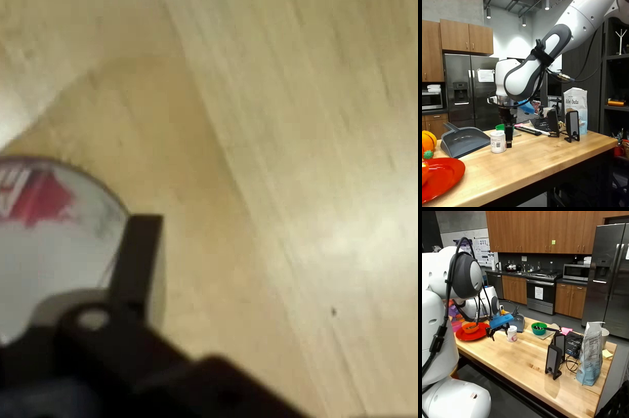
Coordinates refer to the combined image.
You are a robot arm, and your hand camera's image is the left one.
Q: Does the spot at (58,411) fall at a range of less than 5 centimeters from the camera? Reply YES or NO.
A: NO
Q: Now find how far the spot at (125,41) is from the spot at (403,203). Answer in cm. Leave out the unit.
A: 9.8
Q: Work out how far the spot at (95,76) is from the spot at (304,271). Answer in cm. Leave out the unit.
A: 9.1
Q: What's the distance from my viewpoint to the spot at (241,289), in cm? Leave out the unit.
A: 25.2
